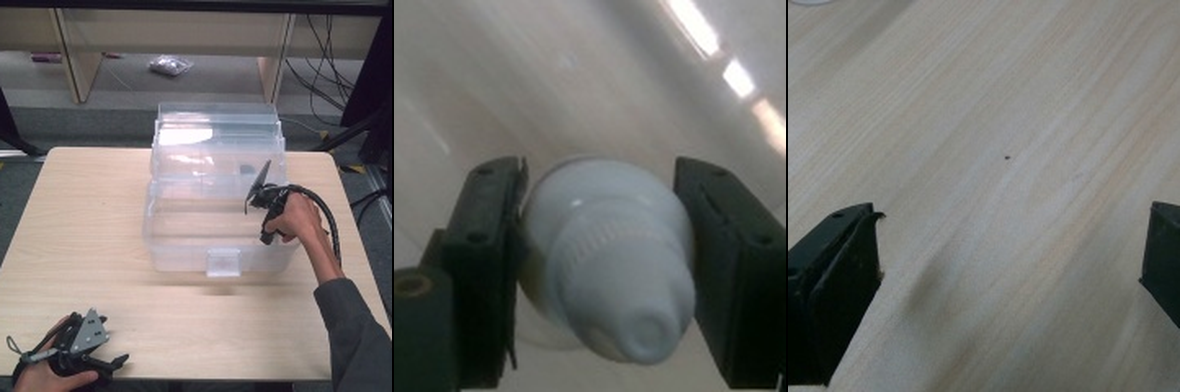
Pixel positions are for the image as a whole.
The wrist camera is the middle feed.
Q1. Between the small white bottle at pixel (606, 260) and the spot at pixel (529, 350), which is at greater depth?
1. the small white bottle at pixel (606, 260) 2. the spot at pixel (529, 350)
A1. 2

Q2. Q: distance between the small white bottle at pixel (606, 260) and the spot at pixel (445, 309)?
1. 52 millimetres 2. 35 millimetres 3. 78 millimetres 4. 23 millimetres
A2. 4

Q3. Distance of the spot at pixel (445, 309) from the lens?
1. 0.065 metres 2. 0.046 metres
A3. 1

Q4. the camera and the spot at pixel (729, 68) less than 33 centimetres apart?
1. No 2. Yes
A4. 2

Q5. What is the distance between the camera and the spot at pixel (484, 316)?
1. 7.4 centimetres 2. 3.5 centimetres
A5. 1

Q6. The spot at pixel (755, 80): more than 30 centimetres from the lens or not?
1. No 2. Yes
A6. 1

